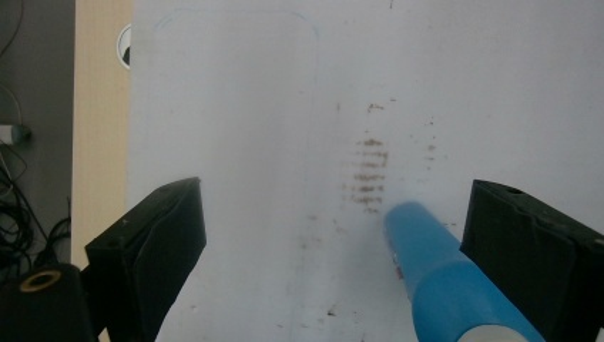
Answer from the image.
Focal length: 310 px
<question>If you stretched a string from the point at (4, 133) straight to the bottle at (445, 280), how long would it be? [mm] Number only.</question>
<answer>1470</answer>
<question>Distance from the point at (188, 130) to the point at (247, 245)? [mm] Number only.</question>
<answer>137</answer>
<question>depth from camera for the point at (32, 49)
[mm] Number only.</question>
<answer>1107</answer>
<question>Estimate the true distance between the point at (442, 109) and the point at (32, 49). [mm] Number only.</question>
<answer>1429</answer>
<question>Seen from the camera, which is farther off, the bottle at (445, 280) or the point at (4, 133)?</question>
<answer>point at (4, 133)</answer>
